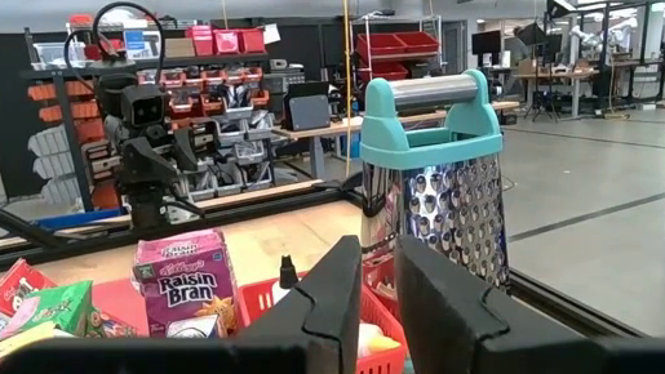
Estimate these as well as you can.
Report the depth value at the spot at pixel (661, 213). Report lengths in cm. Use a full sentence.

In camera coordinates, the spot at pixel (661, 213) has a depth of 266.2cm.

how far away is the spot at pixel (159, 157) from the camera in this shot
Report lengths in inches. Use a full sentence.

From the viewpoint of this photo, the spot at pixel (159, 157) is 21.1in away.

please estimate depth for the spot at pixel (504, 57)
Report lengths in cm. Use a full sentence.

The distance between the lens and the spot at pixel (504, 57) is 436.8cm.

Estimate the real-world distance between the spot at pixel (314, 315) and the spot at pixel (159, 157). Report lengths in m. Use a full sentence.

Taking depth into account, the spot at pixel (314, 315) and the spot at pixel (159, 157) are 0.523m apart.

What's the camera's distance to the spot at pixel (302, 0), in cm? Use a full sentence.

The spot at pixel (302, 0) has a depth from the camera of 416.9cm.

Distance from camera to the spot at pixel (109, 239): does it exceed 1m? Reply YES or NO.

NO.

